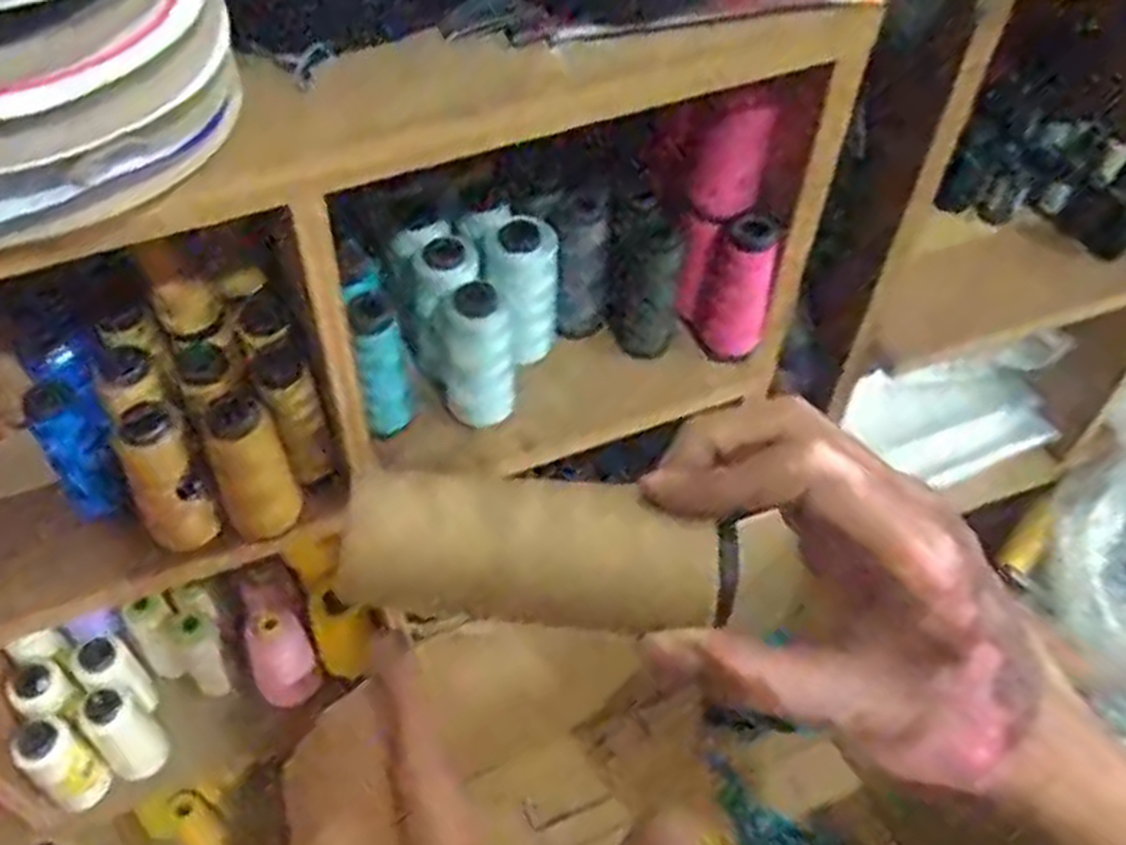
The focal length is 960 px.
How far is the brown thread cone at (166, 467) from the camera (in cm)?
62.0
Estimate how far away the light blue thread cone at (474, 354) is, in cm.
67.4
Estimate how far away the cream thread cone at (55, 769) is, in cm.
84.1
